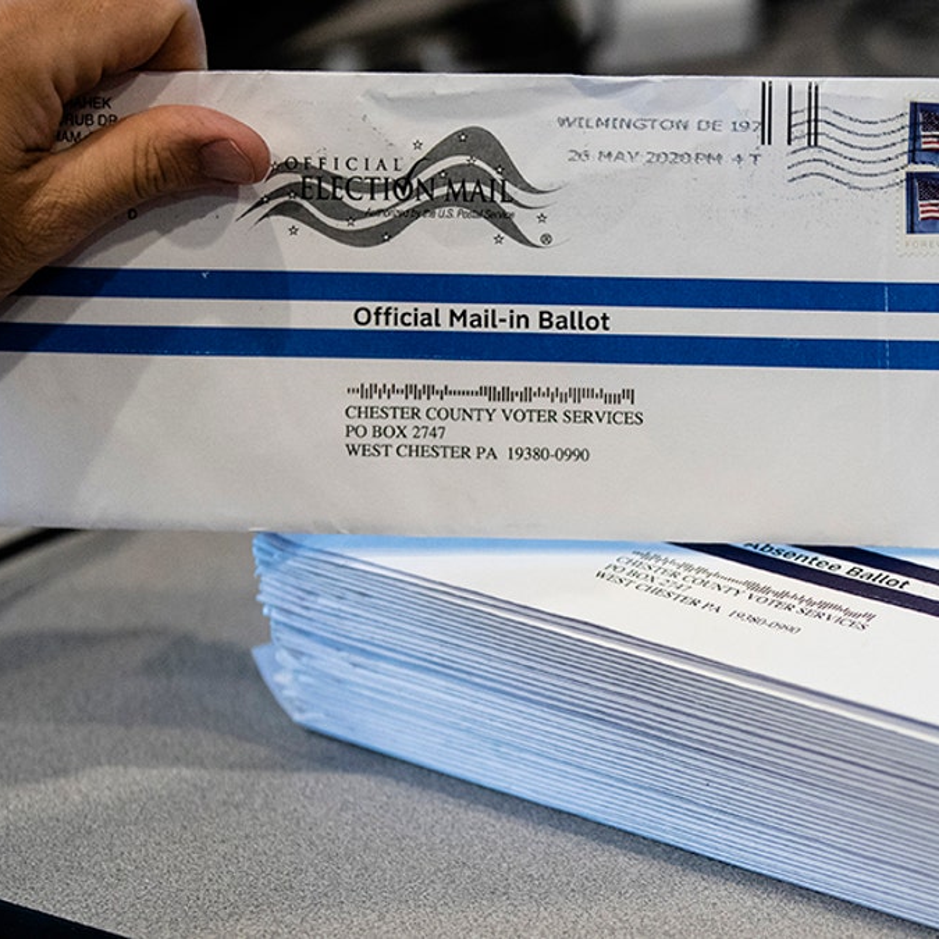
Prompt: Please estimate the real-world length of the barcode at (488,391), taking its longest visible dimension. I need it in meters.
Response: 0.066 meters

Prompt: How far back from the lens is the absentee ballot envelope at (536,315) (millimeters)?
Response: 585 millimeters

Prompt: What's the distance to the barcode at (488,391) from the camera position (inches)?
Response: 23.2 inches

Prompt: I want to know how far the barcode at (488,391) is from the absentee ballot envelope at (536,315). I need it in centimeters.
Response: 2.1 centimeters

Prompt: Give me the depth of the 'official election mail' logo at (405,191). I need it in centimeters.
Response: 58.3 centimeters

